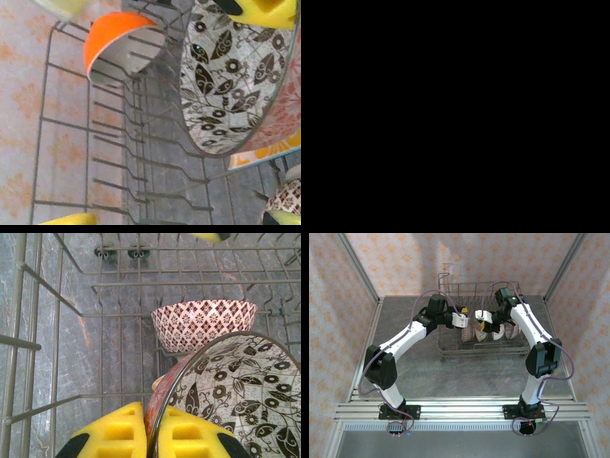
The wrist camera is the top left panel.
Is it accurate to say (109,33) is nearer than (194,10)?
No

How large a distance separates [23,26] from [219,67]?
441mm

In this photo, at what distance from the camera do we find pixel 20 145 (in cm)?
47.6

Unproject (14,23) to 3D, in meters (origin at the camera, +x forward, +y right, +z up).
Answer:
(0.543, -0.223, 0.148)

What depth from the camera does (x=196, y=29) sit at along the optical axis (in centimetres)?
21.1

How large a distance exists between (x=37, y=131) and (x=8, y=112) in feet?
0.159

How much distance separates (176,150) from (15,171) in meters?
0.225

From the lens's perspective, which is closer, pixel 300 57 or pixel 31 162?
pixel 300 57

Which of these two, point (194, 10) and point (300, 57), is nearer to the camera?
point (300, 57)

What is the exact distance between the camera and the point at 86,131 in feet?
1.805

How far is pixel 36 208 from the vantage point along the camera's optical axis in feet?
1.500

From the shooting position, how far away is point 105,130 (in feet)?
1.885

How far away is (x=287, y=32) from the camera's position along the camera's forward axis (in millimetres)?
185

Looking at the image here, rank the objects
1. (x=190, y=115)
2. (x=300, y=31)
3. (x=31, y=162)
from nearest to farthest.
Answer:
(x=300, y=31)
(x=190, y=115)
(x=31, y=162)

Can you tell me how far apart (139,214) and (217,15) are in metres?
0.353

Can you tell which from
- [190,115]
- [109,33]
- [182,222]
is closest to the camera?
[190,115]

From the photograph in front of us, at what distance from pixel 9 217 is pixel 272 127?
0.408 meters

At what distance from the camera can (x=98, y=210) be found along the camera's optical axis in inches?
20.10

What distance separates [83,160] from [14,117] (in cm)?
12.2

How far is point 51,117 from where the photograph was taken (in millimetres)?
522

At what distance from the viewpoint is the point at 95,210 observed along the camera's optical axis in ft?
1.665

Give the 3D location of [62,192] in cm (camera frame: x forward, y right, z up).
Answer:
(48.7, -13.0, -11.8)

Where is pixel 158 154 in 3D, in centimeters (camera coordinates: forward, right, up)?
(48.3, 1.2, -6.3)
